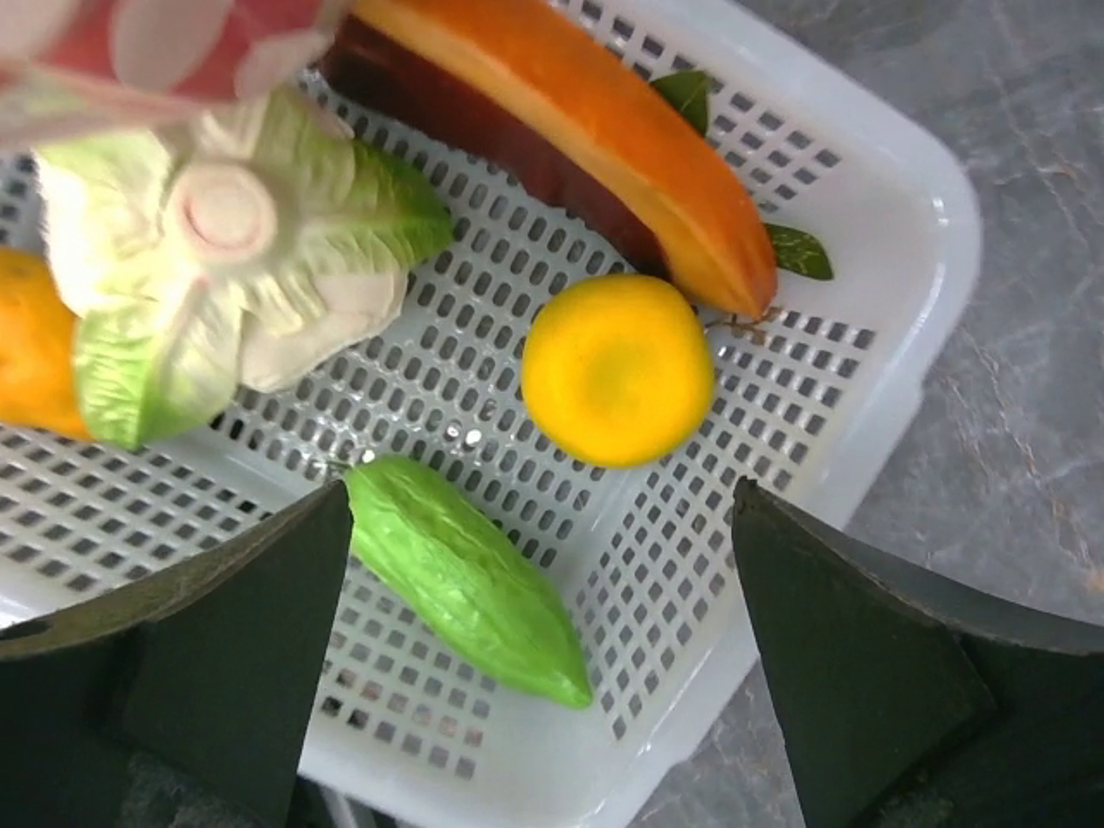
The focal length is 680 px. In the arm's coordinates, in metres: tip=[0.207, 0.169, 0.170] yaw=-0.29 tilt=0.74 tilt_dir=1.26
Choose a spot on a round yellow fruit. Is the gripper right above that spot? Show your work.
Round yellow fruit: at (614, 361)
Where the gripper would land: (538, 434)
Gap right in the picture ≈ 0.028 m
Gap up in the picture ≈ 0.027 m
Picture right, in the arm's axes = (cos(yaw), sin(yaw)) = (cos(-0.29), sin(-0.29)) = (0.958, -0.286)
Picture up, in the arm's axes = (-sin(yaw), cos(yaw)) = (0.286, 0.958)
Move = gap right × picture right + gap up × picture up = 0.028 × (0.958, -0.286) + 0.027 × (0.286, 0.958) = (0.035, 0.018) m
New position = tip + move = (0.207, 0.169) + (0.035, 0.018) = (0.242, 0.187) m
Length of the move = √(0.035² + 0.018²) = 0.039 m
Lined up (within 0.02 m)? 0.039 ≥ 0.02, so no
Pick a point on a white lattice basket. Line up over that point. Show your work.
White lattice basket: at (416, 733)
Where the gripper would land: (538, 434)
Gap right in the picture ≈ -0.044 m
Gap up in the picture ≈ -0.101 m
Picture right, in the arm's axes = (cos(yaw), sin(yaw)) = (cos(-0.29), sin(-0.29)) = (0.958, -0.286)
Picture up, in the arm's axes = (-sin(yaw), cos(yaw)) = (0.286, 0.958)
Move = gap right × picture right + gap up × picture up = -0.044 × (0.958, -0.286) + (-0.101) × (0.286, 0.958) = (-0.071, -0.084) m
New position = tip + move = (0.207, 0.169) + (-0.071, -0.084) = (0.136, 0.085) m
Length of the move = √((-0.071)² + (-0.084)²) = 0.110 m
Lined up before moving (within 0.02 m)? 0.110 ≥ 0.02, so no
